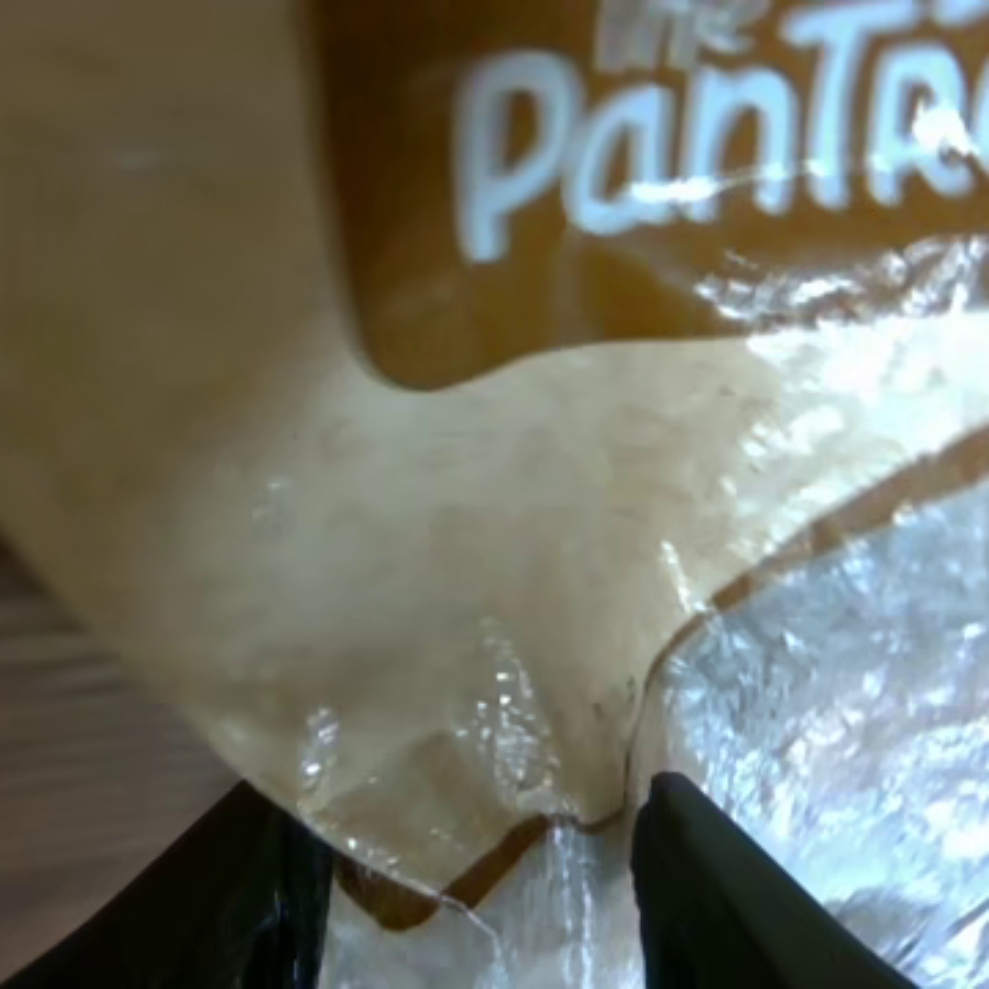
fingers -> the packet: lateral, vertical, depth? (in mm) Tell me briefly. 17 millimetres right, 38 millimetres up and 26 millimetres forward in the hand's frame.
